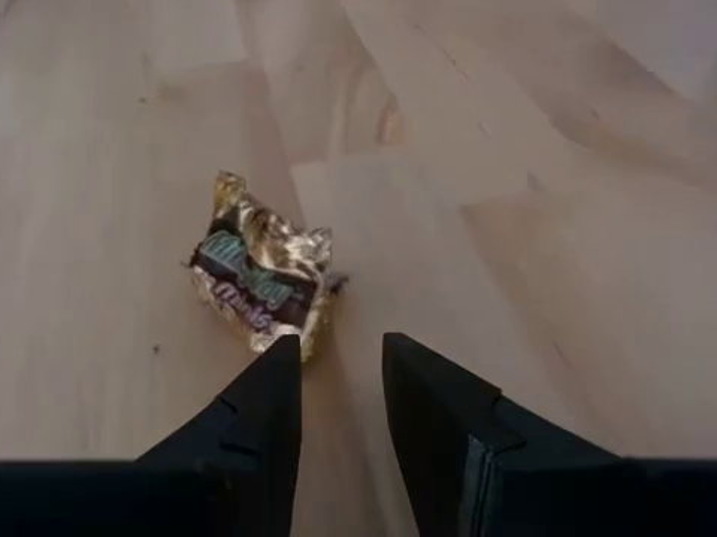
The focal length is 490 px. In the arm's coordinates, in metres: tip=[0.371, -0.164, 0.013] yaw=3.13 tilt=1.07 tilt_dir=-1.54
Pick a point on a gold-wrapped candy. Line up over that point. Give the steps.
Gold-wrapped candy: pixel (266, 281)
Spot straight below the gripper: (336, 380)
Offset right in the picture: about -0.015 m
Offset up in the picture: about 0.020 m
Picture right, in the arm's axes = (cos(yaw), sin(yaw)) = (cos(3.13), sin(3.13)) = (-1.000, 0.012)
Picture up, in the arm's axes = (-sin(yaw), cos(yaw)) = (-0.012, -1.000)
Move = offset right * picture right + offset up * picture up = -0.015 * (-1.000, 0.012) + 0.020 * (-0.012, -1.000) = (0.015, -0.020) m
New position = tip + move = (0.371, -0.164) + (0.015, -0.020) = (0.386, -0.184) m
Length of the move = sqrt(0.015^2 + (-0.020)^2) = 0.025 m
Lined up to begin with (within 0.02 m)? 0.025 >= 0.02, so no
